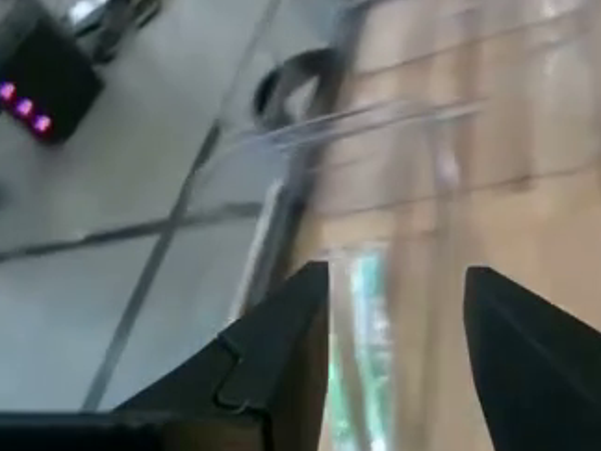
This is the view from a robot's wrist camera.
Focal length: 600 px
The direct distance between the spot at (76, 184) and the green toothbrush at pixel (360, 349) works out to 2.849 m.
The extra depth of the spot at (353, 56) over the green toothbrush at pixel (360, 349) is 0.237 m.
The distance from the camera to the spot at (190, 158) is 2.558 m.
Of the spot at (76, 184) and the spot at (522, 121), the shallower in depth is the spot at (522, 121).
The direct distance between the spot at (572, 38) and the spot at (190, 158) works out to 2.217 m.
The distance of the spot at (522, 121) from the spot at (353, 56) is about 0.233 m.
